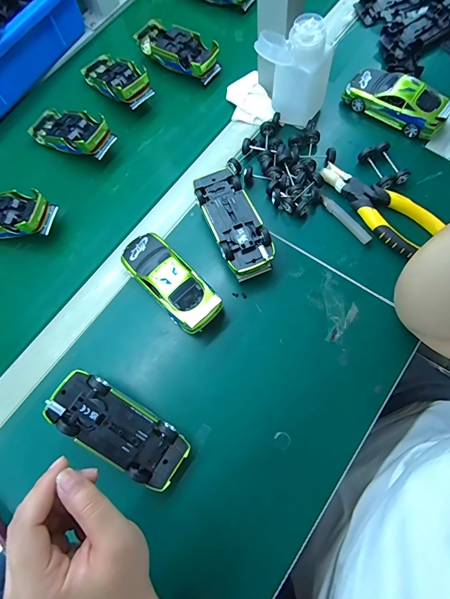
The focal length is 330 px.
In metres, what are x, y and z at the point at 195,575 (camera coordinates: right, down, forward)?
(-0.026, 0.238, 0.285)

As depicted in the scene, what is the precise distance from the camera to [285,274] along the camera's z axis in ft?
1.235

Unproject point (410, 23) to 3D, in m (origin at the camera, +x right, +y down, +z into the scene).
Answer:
(0.264, -0.392, 0.470)

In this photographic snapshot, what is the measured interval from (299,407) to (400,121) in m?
0.370

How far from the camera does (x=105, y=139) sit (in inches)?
16.82

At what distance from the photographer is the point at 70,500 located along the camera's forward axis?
0.683 feet

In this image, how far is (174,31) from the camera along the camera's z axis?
0.476 metres

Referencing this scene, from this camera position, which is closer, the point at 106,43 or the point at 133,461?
the point at 133,461

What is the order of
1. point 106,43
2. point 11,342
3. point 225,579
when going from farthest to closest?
1. point 106,43
2. point 11,342
3. point 225,579

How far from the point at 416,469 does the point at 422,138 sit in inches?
14.91

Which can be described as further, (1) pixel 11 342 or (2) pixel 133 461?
(1) pixel 11 342

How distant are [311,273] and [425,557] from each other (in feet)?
0.844

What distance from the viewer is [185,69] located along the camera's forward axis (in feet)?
1.545

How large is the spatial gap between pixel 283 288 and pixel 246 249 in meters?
0.063

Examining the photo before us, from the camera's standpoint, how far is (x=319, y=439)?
0.320 meters

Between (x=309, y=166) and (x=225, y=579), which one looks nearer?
(x=225, y=579)

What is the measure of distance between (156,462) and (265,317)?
178 mm

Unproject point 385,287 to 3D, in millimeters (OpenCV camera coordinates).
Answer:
(176, -13, 362)

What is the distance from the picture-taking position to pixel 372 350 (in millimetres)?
346

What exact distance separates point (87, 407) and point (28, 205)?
10.15 inches

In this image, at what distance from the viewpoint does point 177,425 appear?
0.333 m

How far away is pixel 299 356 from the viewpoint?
0.348 metres

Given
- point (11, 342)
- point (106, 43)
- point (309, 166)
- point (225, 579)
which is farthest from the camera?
point (106, 43)
